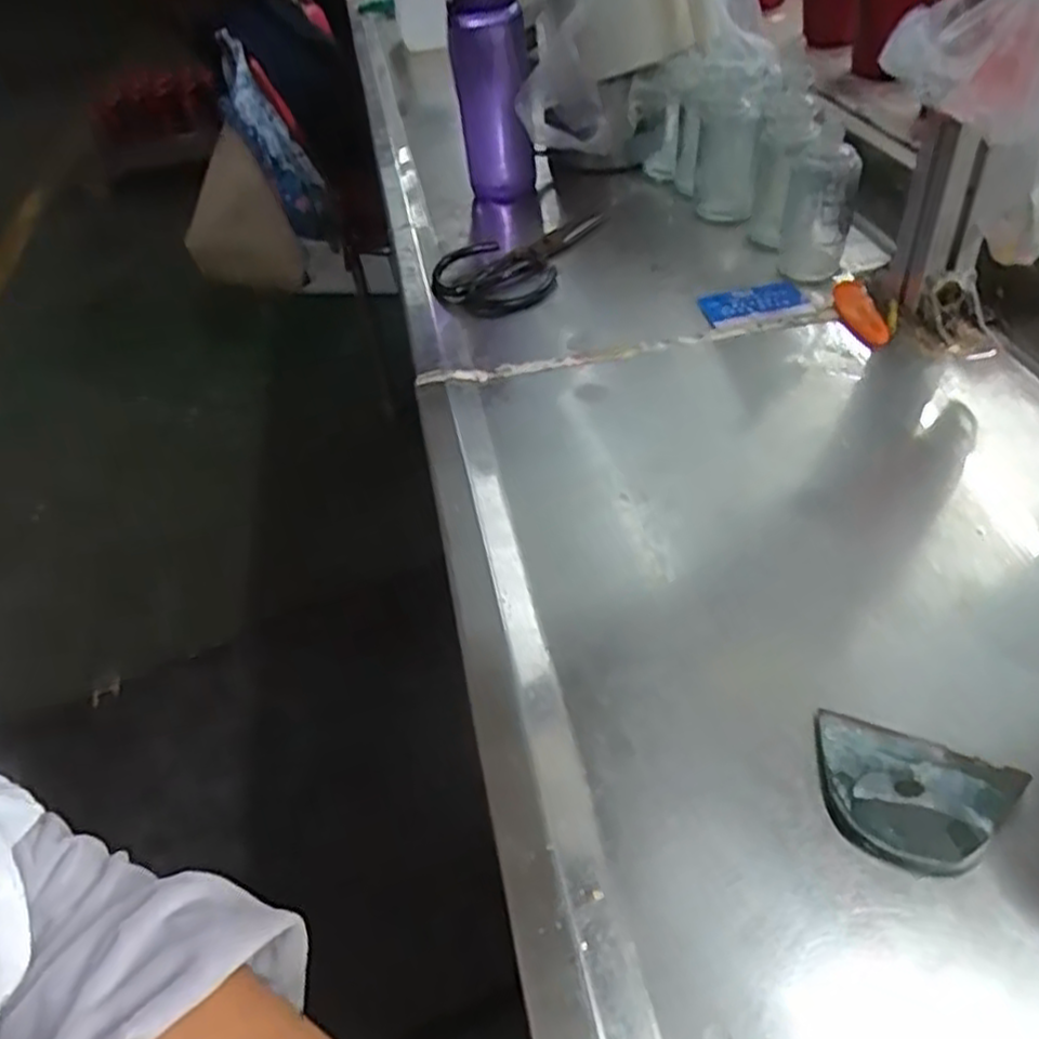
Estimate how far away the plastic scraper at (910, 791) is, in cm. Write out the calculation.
Edges: (815, 717), (1028, 785)
Physical size ≈ 9.5 cm
Size in pixels = √((1028 - 815)² + (785 - 717)²) = 224 px
Focal length ≈ 790 px
Depth = focal length · physical size / size in pixels = 790 · 9.5 / 224 = 33.5 cm
